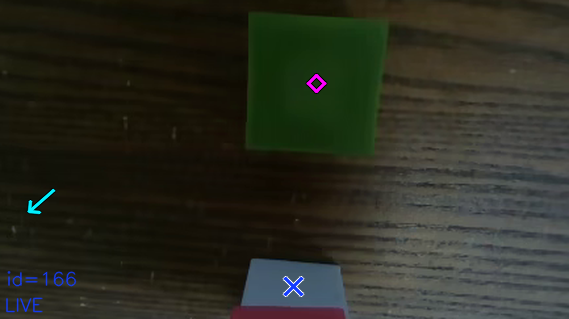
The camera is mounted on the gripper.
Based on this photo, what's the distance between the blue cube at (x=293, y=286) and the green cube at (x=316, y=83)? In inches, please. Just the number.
2.0
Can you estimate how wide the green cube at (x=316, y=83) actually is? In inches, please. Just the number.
1.0
